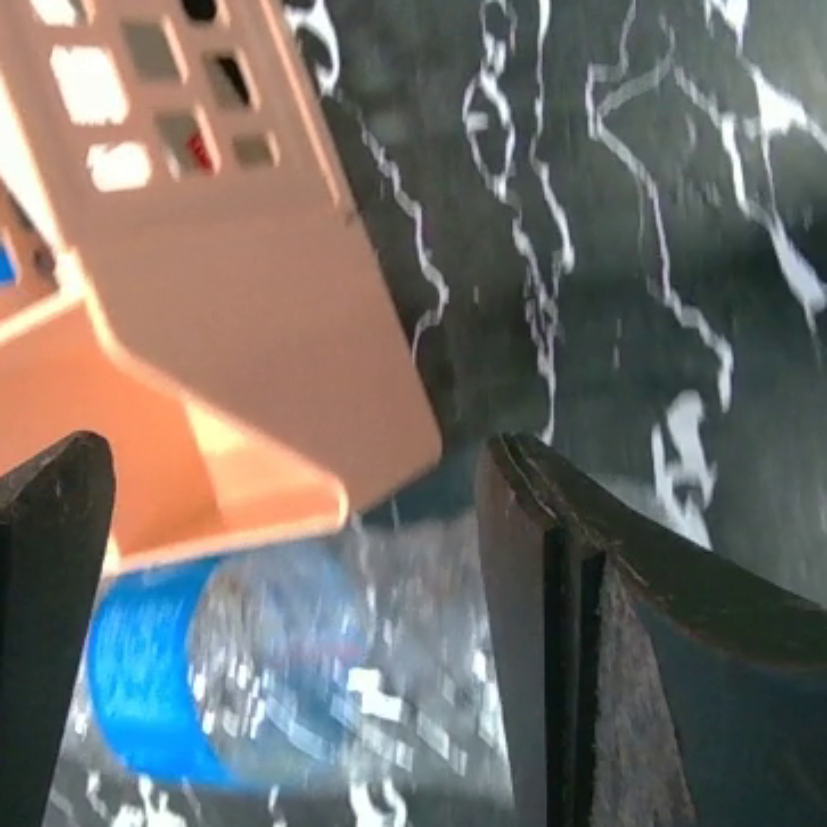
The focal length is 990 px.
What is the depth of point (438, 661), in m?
0.208
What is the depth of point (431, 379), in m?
0.245
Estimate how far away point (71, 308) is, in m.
0.181
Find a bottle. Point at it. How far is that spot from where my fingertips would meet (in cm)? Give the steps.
Where the fingertips would meet: pixel (290, 452), depth ~ 14.9 cm
Bottle: pixel (285, 659), depth ~ 22.1 cm
Ahead = object depth - fingertip depth = 22.1 - 14.9 = 7.2 cm
Right of the fingertips ~ -0.5 cm
Down from the fingertips ~ 5.5 cm
Total distance = sqrt(ahead**2 + right**2 + down**2) = sqrt(7.2**2 + (-0.5)**2 + 5.5**2) = 9.1 cm
